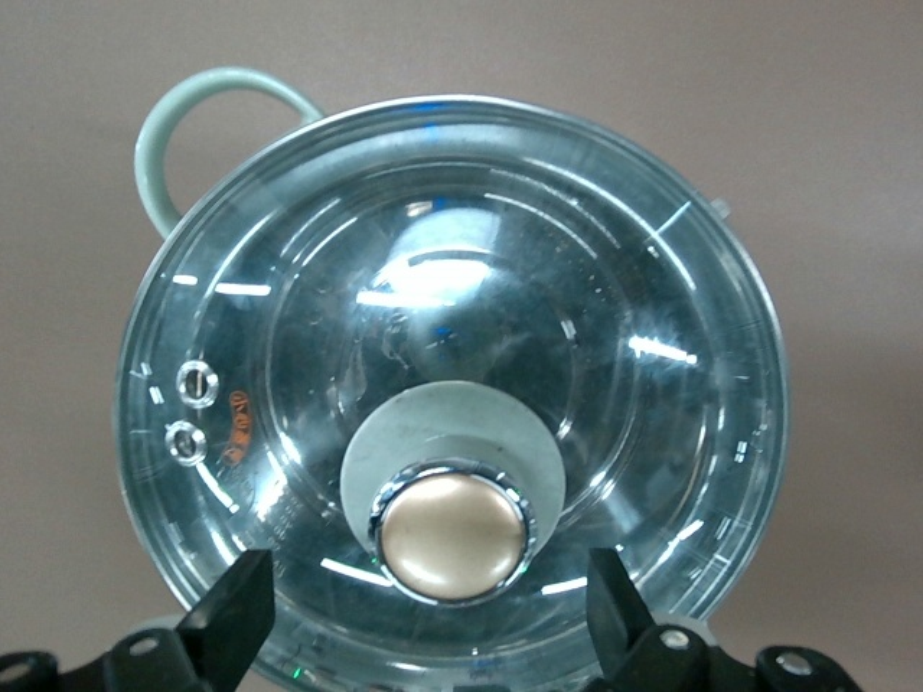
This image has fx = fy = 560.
vertical fingertip jog to the bronze knob in wrist frame: Up: 1.5 centimetres
lateral move to align with the bronze knob: Right: 0.5 centimetres
